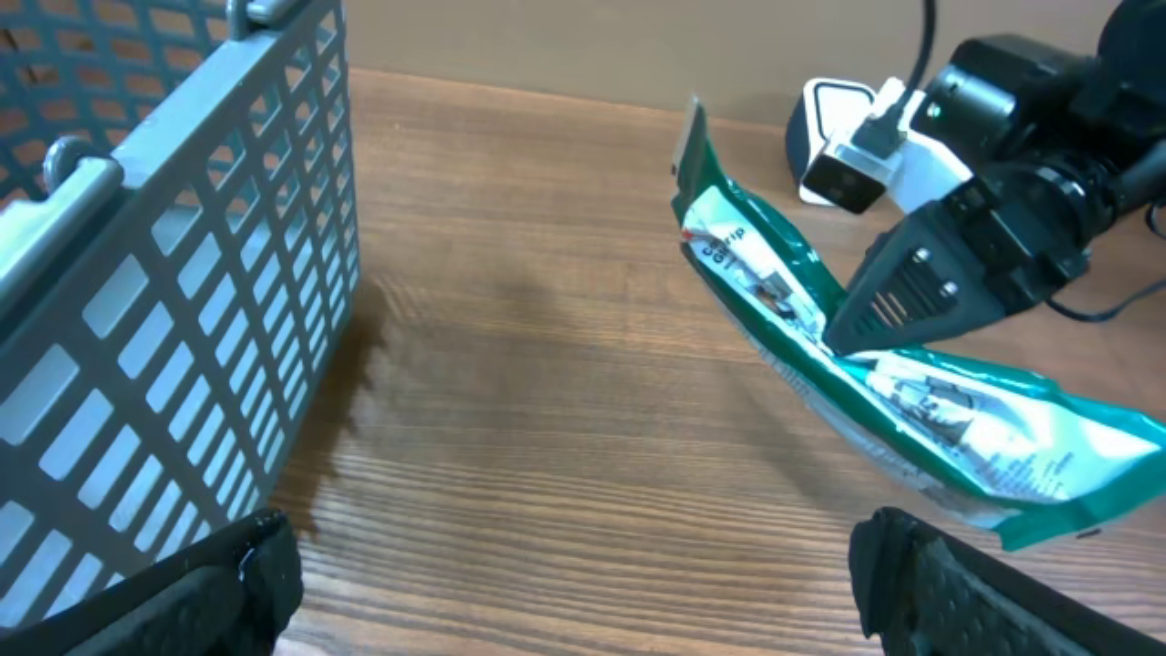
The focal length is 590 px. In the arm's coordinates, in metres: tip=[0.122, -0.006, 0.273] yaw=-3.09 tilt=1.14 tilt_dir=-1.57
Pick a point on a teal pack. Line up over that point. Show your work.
Teal pack: pixel (1039, 461)
Spot straight below the gripper: below the image
Gap right in the image ≈ 0.219 m
Gap up in the image ≈ 0.086 m
Image right, in the arm's axes = (cos(yaw), sin(yaw)) = (cos(-3.09), sin(-3.09)) = (-0.999, -0.052)
Image up, in the arm's axes = (-sin(yaw), cos(yaw)) = (0.052, -0.999)
Move = gap right * image right + gap up * image up = 0.219 * (-0.999, -0.052) + 0.086 * (0.052, -0.999) = (-0.214, -0.097) m
Target = tip + move = (0.122, -0.006) + (-0.214, -0.097) = (-0.092, -0.103) m
Length of the move = sqrt((-0.214)^2 + (-0.097)^2) = 0.235 m
Lined up to begin with (within 0.02 m)? 0.235 >= 0.02, so no
